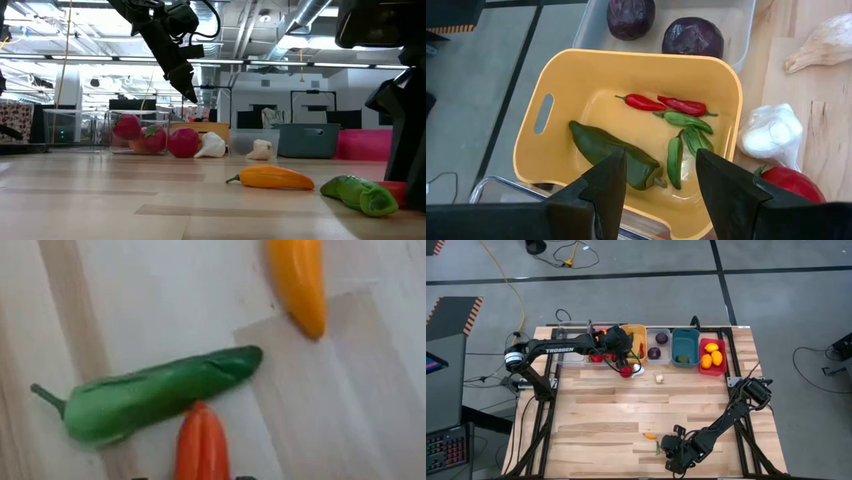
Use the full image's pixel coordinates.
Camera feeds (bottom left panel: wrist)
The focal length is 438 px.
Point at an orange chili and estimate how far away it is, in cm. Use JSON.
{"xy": [296, 245], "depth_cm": 10.3}
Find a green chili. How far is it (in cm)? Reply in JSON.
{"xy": [150, 394], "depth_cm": 10.2}
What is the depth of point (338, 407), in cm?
10.1
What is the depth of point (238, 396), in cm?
10.4
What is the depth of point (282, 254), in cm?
10.4
